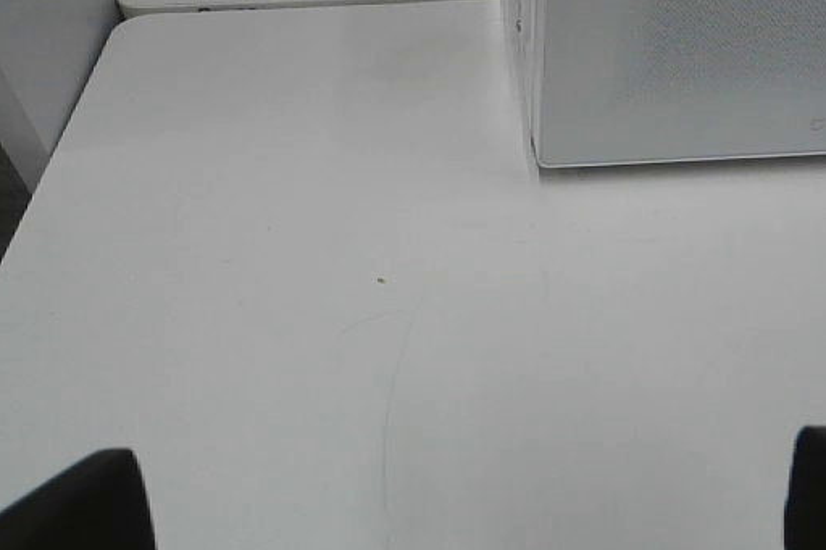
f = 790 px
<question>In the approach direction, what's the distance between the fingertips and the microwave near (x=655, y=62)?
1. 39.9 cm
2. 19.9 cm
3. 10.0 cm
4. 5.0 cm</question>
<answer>1.</answer>
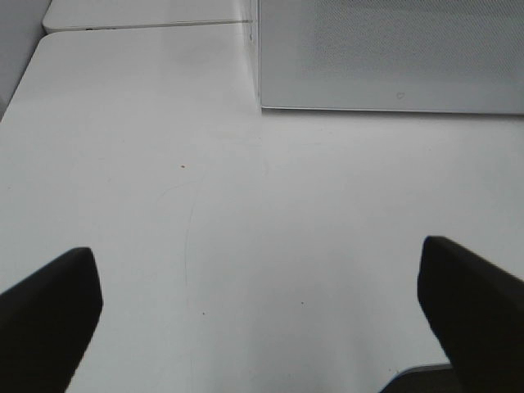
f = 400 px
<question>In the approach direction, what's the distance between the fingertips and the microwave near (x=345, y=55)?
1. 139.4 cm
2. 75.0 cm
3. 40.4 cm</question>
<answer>3.</answer>
